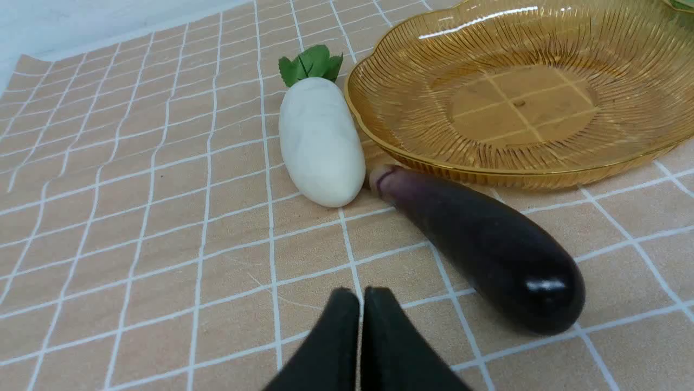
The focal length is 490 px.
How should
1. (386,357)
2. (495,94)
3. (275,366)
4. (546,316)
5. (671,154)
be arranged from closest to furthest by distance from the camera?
1. (386,357)
2. (546,316)
3. (275,366)
4. (671,154)
5. (495,94)

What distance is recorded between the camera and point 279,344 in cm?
25.7

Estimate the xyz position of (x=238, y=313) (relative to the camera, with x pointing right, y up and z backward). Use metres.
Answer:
(-0.063, -0.063, -0.278)

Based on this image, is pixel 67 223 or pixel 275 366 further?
pixel 67 223

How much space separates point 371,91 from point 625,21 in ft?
0.637

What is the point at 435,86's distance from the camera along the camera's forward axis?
402 millimetres

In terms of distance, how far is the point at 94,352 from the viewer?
280 mm

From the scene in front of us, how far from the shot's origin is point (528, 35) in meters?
0.399

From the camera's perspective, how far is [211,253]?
1.048 ft

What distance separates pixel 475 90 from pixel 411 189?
152 mm

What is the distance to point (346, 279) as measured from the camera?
0.278 m

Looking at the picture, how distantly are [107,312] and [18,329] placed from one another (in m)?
0.061

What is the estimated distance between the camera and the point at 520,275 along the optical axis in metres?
0.206

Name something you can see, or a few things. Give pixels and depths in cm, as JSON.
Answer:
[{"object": "amber plate", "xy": [520, 92], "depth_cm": 37.4}]

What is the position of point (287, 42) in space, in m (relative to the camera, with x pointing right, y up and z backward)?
(-0.069, 0.176, -0.543)

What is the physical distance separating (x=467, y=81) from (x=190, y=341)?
0.283m

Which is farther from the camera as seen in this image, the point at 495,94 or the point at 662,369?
the point at 495,94

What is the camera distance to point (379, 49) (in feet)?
1.301
